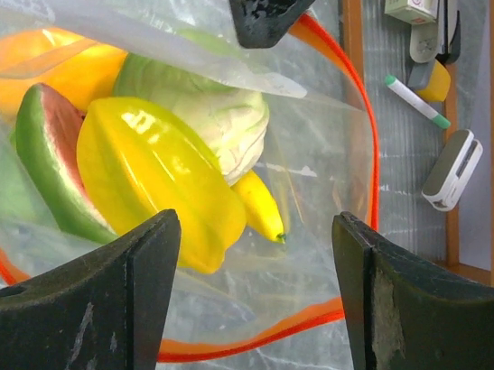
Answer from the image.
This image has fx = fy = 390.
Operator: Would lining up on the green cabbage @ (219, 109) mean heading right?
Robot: no
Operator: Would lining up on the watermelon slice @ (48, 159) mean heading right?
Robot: no
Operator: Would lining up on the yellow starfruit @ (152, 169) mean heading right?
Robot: no
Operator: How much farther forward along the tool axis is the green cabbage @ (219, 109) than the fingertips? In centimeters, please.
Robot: The green cabbage @ (219, 109) is 7.5 cm ahead.
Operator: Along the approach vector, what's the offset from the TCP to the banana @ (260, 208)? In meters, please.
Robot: About 0.068 m.
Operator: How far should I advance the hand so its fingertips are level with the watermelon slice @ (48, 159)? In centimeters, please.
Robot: 4.1 cm in the pointing direction.
